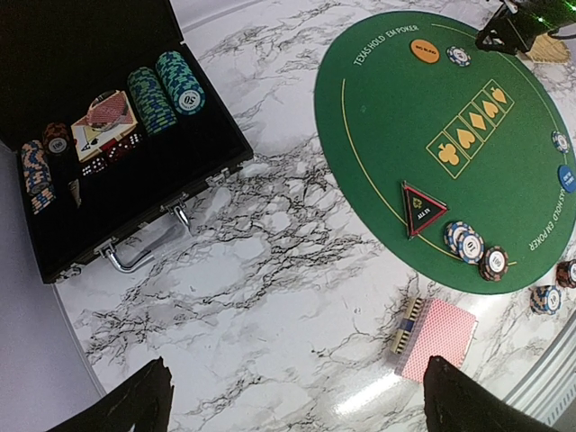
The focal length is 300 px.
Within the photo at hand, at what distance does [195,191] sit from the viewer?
0.325 meters

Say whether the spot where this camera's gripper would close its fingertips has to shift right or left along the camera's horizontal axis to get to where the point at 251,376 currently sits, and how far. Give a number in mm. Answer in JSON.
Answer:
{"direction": "left", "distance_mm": 46}

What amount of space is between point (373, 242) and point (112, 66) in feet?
1.325

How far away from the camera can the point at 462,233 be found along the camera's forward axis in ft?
1.064

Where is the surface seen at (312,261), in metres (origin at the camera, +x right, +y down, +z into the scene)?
(0.021, 0.042, 0.326)

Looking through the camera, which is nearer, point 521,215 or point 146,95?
point 146,95

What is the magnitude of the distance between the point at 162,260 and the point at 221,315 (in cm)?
9.1

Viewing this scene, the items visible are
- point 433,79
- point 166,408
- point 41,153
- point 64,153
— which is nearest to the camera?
point 166,408

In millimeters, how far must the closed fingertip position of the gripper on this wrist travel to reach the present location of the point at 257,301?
227

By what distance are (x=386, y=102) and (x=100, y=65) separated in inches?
15.19

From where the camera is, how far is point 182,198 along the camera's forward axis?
0.307m

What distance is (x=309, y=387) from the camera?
29.5 cm

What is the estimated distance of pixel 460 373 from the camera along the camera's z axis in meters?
0.074

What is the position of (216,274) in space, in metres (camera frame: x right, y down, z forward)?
(-0.083, 0.056, 0.318)

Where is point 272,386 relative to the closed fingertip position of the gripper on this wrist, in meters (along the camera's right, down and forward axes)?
(-0.024, 0.124, 0.201)

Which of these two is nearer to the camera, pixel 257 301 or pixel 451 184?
pixel 257 301

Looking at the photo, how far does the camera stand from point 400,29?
41.1cm

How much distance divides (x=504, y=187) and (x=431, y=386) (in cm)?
38.2

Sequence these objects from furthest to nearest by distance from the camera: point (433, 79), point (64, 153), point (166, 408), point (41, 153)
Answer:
point (433, 79), point (64, 153), point (41, 153), point (166, 408)

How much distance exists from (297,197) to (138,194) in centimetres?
18.6

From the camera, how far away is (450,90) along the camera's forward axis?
386 millimetres

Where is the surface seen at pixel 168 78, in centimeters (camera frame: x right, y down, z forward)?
(-15.5, -17.8, 32.6)

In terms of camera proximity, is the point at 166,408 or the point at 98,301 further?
the point at 98,301

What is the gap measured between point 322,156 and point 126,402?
12.80 inches

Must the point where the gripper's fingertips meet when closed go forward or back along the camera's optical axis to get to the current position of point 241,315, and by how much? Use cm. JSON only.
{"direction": "forward", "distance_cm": 21.7}

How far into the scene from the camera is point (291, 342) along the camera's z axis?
1.003 feet

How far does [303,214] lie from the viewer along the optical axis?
1.104 ft
